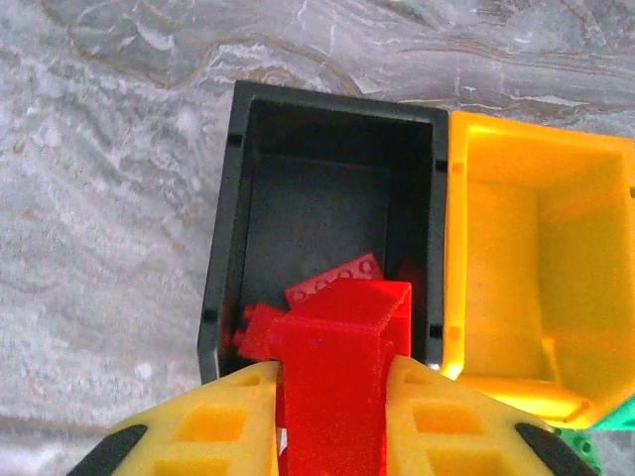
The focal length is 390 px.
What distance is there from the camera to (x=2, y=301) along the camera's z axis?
0.24 meters

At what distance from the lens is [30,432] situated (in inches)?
9.23

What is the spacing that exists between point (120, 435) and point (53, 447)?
0.786ft

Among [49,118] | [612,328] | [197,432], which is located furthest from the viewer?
[49,118]

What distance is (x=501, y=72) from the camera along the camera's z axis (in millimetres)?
322

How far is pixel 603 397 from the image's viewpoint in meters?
0.23

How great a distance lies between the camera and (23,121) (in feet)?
0.86

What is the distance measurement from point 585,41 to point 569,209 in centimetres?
18.0

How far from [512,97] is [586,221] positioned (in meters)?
0.13

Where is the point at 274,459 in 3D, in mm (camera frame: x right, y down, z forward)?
(-9, 43, 76)

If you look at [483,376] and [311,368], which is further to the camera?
[483,376]

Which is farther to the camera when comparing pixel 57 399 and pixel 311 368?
pixel 57 399

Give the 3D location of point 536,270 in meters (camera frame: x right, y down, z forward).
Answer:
(0.161, 0.024, 0.292)

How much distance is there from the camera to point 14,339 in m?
0.24

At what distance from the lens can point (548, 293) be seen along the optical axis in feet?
0.92

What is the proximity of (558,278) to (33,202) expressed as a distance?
36.3 cm

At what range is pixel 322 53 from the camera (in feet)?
0.99
